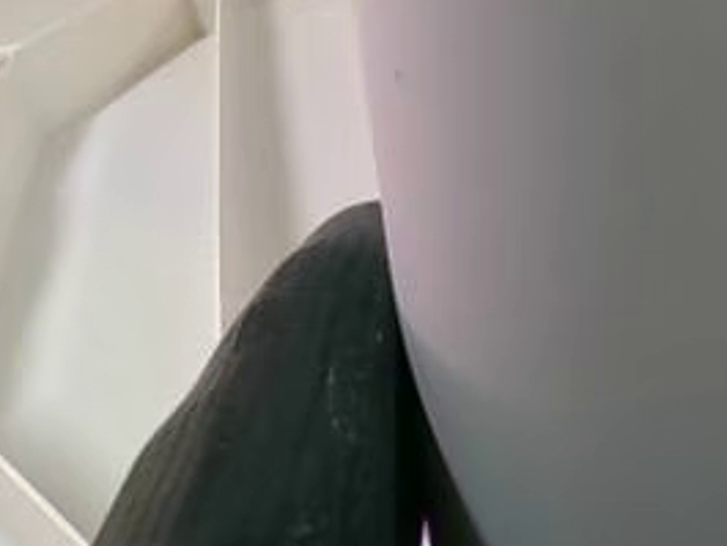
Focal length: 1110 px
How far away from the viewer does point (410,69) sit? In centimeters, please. 6.1 centimetres
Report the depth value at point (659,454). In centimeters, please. 6.2 centimetres
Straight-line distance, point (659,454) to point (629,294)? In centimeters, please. 1.0 centimetres
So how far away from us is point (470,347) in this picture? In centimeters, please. 6.5 centimetres
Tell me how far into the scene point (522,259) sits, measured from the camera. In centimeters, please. 6.0 centimetres
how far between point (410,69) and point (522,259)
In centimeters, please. 1.2 centimetres
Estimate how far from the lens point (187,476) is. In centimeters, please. 6.6 centimetres
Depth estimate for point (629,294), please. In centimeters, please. 5.8 centimetres
